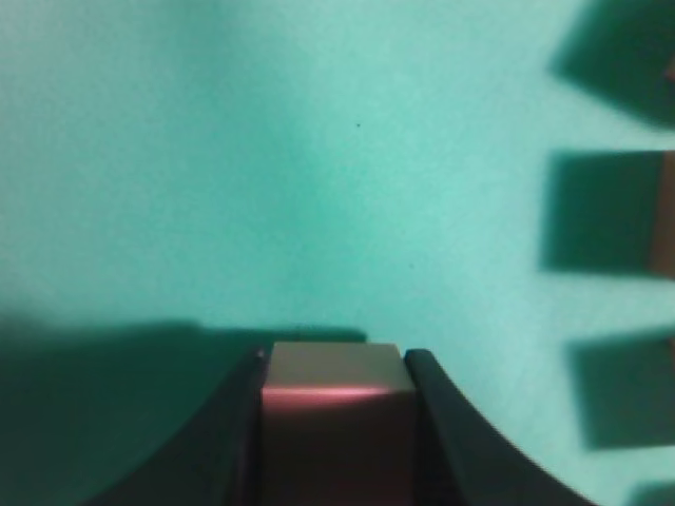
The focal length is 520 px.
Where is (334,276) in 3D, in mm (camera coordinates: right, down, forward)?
(-1, 11, 138)

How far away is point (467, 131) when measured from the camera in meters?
0.13

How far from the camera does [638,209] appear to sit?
0.426 ft

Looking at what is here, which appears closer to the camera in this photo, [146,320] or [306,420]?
[306,420]

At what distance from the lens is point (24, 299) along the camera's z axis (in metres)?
0.14

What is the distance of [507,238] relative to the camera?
0.13 m

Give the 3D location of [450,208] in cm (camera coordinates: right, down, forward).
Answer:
(2.9, -0.7, 13.3)

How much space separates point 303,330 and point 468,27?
88mm

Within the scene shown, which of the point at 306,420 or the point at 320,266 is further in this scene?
the point at 320,266

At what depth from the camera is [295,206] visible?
0.14 metres

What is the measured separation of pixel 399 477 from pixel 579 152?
8.8 cm

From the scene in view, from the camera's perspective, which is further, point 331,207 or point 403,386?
point 331,207

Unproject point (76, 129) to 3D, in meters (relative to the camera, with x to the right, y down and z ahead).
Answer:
(-0.070, -0.028, 0.138)

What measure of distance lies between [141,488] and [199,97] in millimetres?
97

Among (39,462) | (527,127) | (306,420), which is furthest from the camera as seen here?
(39,462)

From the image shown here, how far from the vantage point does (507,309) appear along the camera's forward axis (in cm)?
13.6

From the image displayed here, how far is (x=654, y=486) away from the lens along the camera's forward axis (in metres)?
0.14

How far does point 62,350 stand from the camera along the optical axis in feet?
0.48

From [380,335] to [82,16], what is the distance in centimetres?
11.4

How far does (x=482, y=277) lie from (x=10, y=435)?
14.1 cm

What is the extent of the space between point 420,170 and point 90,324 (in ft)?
0.33

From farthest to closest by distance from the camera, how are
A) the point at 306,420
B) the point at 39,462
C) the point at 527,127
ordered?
the point at 39,462 > the point at 527,127 > the point at 306,420

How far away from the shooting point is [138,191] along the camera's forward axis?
138 millimetres
